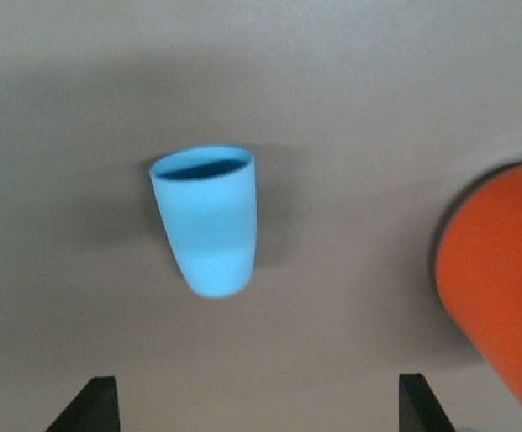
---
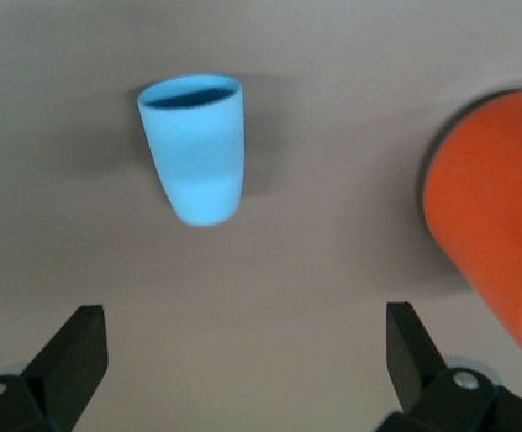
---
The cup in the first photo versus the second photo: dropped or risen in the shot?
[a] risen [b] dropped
[b]
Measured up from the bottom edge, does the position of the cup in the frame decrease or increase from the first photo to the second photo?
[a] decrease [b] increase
[b]
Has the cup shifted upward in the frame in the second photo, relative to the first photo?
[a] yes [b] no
[a]
